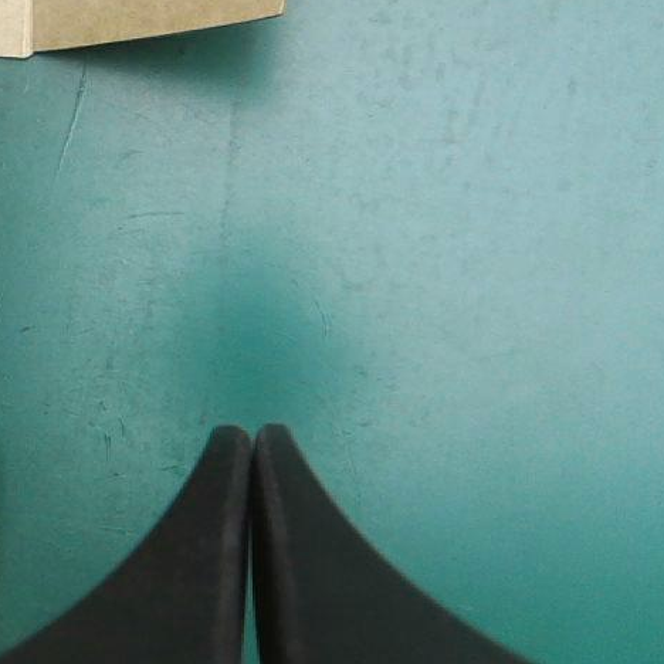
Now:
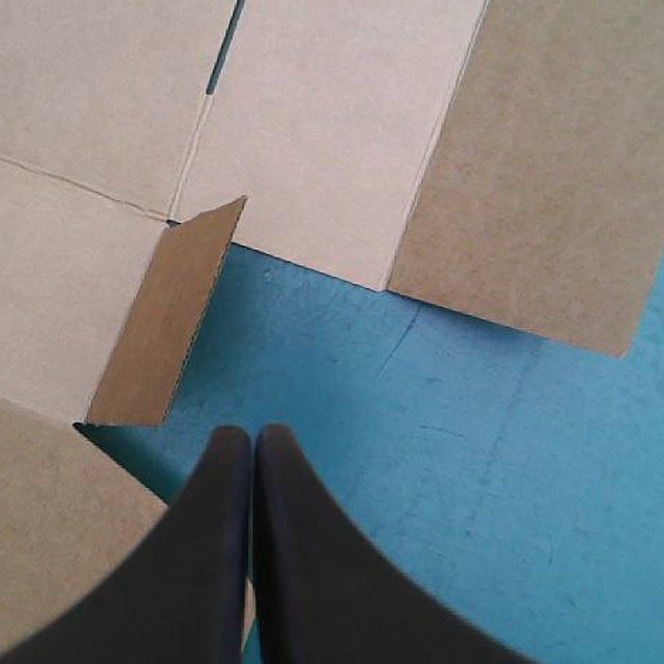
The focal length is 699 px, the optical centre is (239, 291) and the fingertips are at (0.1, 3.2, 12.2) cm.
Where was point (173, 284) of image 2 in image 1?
out of view
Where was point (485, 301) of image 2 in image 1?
[132, 13]
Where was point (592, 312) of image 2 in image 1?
out of view
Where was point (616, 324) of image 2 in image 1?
out of view
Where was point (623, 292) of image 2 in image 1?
out of view
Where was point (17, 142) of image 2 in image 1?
out of view
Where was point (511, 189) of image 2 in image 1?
out of view
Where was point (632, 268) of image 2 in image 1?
out of view
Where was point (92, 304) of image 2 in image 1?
out of view
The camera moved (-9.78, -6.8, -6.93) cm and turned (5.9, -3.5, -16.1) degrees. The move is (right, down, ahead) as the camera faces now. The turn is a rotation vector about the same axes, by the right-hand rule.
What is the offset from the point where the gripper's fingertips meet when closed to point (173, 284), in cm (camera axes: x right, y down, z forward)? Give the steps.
Match in image 1: out of view, so can't triangulate
Depth by eye ≈ 27.5 cm
Right of the camera = (x − centre x) × depth ÷ focal length = (173 − 239) × 27.5 ÷ 699 = -2.6 cm
Down from the camera = (y − centre y) × depth ÷ focal length = (284 − 291) × 27.5 ÷ 699 = -0.3 cm
Offset = (right, down, depth) − fingertips = (-2.6, -0.3, 27.5) − (0.1, 3.2, 12.2) = (-2.7, -3.5, 15.3) cm
Between the fingers? no
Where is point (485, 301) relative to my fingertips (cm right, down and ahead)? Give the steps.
Match in image 1: (132, 13)
Lens distortion: small
Without the rotation = (132, 13) rotated by (-5.9, 3.5, 16.1) degrees = (246, 82)
Parallax in x = 246 − 485 = -239 px
Pixels from centre = 246 − 239 = 7 px
Depth = (focal length × move right − pixels from centre × move ahead) ÷ parallax = (699 × (-9.78) − 7 × (-6.93)) ÷ (-239) = (-6836.22 − (-48.51)) ÷ (-239) = -6787.71 ÷ (-239) = 28.4 cm
Right of the camera = (x − centre x) × depth ÷ focal length = (485 − 239) × 28.4 ÷ 699 = 10.0 cm
Down from the camera = (y − centre y) × depth ÷ focal length = (301 − 291) × 28.4 ÷ 699 = 0.4 cm
Offset = (right, down, depth) − fingertips = (10.0, 0.4, 28.4) − (0.1, 3.2, 12.2) = (9.9, -2.8, 16.2) cm
Between the fingers? no
